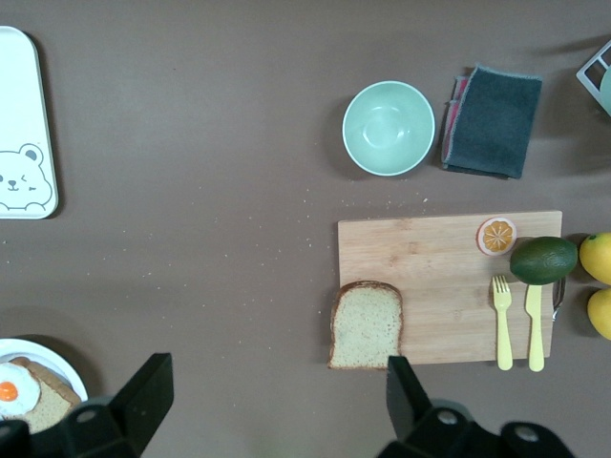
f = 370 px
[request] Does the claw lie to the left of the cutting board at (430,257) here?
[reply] Yes
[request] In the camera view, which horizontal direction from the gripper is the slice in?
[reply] Right
